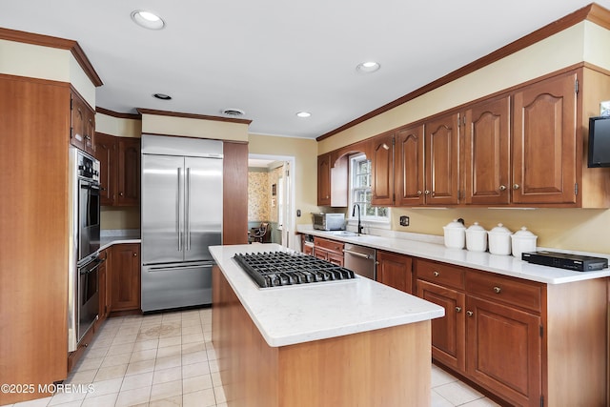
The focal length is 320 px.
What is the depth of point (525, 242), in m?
2.31
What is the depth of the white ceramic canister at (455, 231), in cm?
284.0
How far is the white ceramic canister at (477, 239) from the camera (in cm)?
264.5
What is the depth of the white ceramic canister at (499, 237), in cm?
246.1
